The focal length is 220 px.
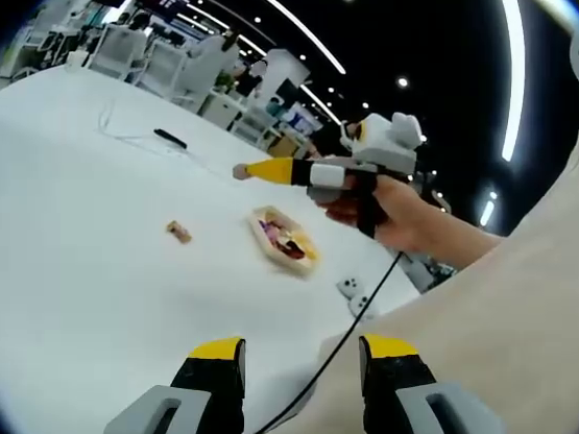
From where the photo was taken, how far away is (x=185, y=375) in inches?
2.46

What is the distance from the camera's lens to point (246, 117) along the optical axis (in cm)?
280.7

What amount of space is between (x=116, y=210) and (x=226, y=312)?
8.99 inches

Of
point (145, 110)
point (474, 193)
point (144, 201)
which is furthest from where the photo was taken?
point (474, 193)

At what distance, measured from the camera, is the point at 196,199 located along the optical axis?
0.44m

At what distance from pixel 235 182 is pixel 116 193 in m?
0.39

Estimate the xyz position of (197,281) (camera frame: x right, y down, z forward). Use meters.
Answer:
(-0.131, 0.089, 0.286)

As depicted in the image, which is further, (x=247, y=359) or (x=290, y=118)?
(x=290, y=118)

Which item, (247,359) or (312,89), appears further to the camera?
(312,89)

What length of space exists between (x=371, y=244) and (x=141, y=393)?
4.787ft

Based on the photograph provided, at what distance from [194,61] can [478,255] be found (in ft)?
8.04

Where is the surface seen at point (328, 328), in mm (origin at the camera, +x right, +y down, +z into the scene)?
(76, 222, 400)

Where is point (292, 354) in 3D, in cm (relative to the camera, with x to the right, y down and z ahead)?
(0.3, 20.6, 28.9)

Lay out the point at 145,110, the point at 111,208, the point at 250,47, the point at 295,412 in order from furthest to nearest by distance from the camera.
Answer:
the point at 250,47, the point at 145,110, the point at 111,208, the point at 295,412

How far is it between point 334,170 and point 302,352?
276 millimetres

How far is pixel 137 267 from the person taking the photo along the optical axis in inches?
8.94

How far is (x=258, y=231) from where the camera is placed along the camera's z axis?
47.9 centimetres

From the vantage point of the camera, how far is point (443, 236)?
0.667 feet

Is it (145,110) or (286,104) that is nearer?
(145,110)

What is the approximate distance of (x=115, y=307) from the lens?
0.550 feet

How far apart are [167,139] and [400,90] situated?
14.286 feet

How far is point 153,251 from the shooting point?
0.27 m

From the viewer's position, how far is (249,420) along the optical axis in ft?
0.53
